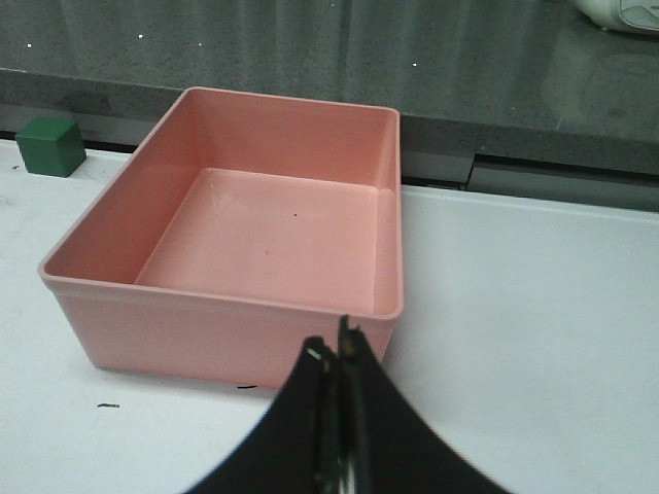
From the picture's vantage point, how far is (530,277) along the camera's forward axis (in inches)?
20.25

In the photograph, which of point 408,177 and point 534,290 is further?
point 408,177

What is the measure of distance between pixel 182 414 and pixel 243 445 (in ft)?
1.070

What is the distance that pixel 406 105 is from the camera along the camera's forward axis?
60.3cm

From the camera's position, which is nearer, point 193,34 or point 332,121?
point 332,121

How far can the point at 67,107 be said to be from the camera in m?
0.619

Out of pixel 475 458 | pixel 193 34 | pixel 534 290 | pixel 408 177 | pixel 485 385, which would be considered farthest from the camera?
pixel 193 34

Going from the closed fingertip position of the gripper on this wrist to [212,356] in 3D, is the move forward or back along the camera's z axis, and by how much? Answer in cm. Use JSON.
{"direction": "forward", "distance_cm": 25.0}

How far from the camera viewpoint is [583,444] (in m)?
0.373

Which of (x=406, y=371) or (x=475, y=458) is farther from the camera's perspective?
(x=406, y=371)

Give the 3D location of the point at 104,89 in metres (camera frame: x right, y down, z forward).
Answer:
(-0.258, -0.170, 0.595)

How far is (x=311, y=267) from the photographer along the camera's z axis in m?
0.501

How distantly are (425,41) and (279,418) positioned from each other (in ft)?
2.631

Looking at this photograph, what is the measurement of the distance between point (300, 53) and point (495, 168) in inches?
12.37

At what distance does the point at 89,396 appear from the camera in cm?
37.6

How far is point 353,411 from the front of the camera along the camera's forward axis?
0.270 feet

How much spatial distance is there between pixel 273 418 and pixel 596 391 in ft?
1.353

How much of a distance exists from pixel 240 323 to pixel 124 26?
0.594 m

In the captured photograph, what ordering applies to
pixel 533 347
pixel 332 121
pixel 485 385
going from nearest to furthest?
1. pixel 485 385
2. pixel 533 347
3. pixel 332 121

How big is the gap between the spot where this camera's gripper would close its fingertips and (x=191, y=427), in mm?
285

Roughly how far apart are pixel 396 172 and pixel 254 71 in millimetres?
286

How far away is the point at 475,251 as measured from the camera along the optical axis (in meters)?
0.539

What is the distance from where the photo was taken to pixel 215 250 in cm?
50.7

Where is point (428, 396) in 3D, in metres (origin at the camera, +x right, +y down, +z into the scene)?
(0.080, 0.126, 0.396)

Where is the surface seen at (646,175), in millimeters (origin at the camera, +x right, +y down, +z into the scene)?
(381, -71, 609)

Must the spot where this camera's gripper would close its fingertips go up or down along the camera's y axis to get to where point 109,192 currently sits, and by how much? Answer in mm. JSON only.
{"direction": "up", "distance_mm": 66}

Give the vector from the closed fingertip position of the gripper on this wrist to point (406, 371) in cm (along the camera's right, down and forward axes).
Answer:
(6.2, 7.9, 29.7)
